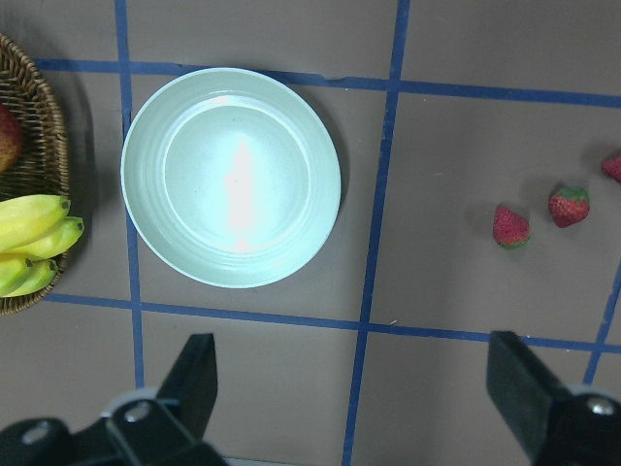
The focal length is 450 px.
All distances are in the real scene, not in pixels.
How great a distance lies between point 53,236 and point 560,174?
0.44 meters

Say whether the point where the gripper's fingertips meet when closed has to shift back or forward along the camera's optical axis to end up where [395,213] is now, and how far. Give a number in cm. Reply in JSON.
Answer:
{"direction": "forward", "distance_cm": 26.8}

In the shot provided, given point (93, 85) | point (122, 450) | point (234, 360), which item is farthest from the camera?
point (234, 360)

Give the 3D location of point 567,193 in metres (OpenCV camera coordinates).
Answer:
(0.217, -0.033, 0.395)

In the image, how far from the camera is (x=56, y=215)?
353 mm

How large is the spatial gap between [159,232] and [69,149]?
0.12m

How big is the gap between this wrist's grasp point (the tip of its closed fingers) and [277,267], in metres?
0.28

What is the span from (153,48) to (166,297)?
240mm

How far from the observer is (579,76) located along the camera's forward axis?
0.38 meters

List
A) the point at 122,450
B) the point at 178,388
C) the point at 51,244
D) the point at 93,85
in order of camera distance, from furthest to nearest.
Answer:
the point at 93,85 → the point at 51,244 → the point at 178,388 → the point at 122,450

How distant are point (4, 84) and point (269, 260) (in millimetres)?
284

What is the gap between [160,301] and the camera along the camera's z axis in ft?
1.54

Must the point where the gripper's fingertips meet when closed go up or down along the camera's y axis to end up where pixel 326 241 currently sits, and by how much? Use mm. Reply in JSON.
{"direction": "up", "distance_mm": 29}

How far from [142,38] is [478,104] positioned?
297 millimetres

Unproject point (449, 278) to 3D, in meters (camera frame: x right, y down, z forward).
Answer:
(0.129, 0.046, 0.445)

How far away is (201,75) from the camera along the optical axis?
0.38m

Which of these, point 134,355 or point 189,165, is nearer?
point 189,165

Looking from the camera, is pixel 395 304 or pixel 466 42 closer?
pixel 466 42

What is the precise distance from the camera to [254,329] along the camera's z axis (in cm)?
47.4

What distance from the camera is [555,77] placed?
384mm

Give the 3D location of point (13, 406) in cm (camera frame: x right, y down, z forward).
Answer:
(-35.5, 20.3, 52.4)

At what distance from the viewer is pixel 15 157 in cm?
39.8

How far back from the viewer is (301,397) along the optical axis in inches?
19.59

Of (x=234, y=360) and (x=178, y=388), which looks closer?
(x=178, y=388)

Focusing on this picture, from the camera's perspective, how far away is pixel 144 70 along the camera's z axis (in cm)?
40.0

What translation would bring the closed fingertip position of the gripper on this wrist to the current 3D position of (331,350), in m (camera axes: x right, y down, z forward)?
(0.002, 0.087, 0.318)

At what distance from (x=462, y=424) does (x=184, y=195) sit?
1.253 feet
